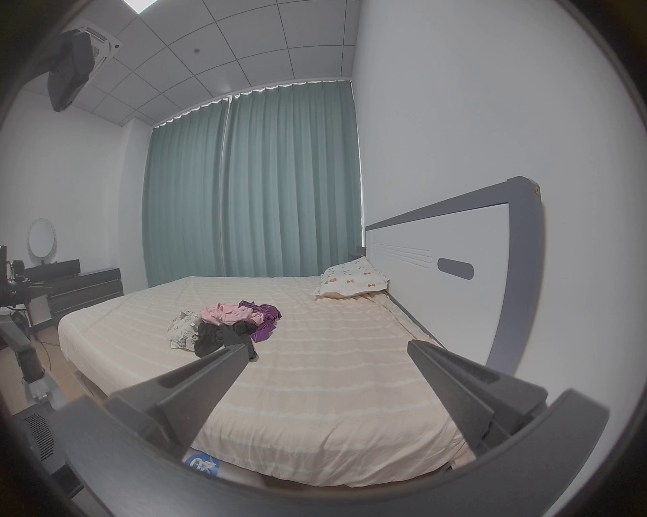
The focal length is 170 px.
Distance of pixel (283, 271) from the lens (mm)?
About 2008mm.
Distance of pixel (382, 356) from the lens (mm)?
About 463mm.
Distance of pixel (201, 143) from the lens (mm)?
About 1827mm.
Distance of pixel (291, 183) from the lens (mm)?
About 1879mm.
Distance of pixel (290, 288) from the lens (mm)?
About 1259mm.
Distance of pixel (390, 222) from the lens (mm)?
About 940mm.
